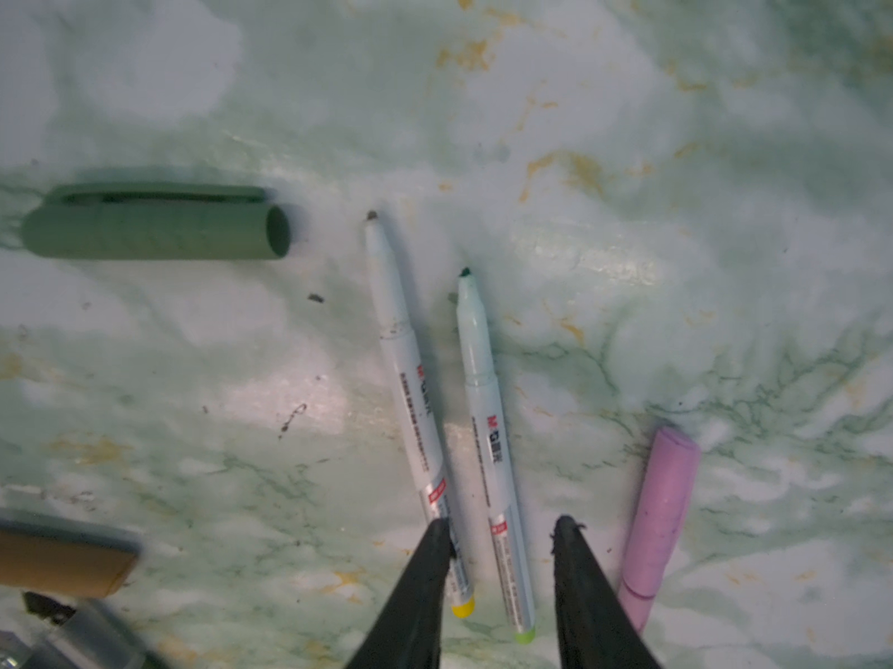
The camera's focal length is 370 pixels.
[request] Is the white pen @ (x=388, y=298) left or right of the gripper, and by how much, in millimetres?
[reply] 28 mm to the left
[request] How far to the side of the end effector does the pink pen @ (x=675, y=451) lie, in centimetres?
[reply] 5.5 cm to the right
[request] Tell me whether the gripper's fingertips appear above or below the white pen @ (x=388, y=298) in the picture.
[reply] Below
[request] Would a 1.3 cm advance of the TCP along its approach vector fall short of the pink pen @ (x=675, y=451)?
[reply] Yep
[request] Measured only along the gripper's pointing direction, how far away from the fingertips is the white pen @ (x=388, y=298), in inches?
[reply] About 1.2 in
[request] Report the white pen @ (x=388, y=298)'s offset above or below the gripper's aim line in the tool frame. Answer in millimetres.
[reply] 49 mm up
